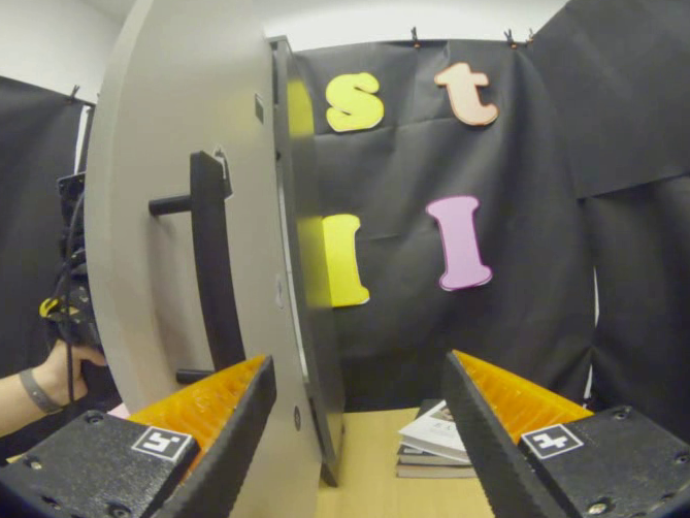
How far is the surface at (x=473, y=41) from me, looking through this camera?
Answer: Looks like 85.1 centimeters.
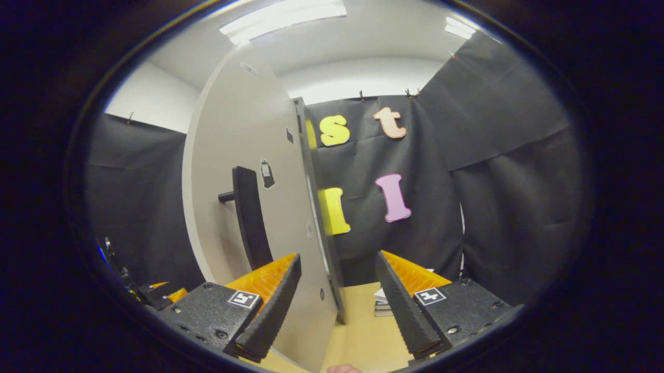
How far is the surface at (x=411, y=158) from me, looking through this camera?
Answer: Looks like 85.5 centimeters.
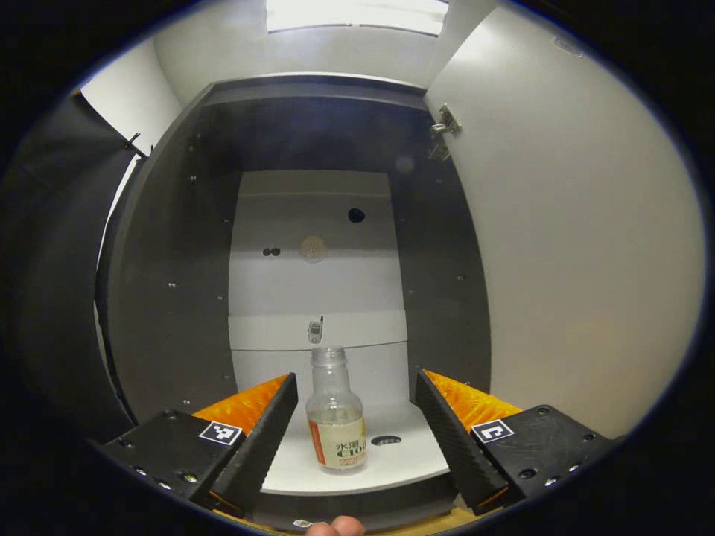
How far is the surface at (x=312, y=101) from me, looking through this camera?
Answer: Looks like 25.5 centimeters.
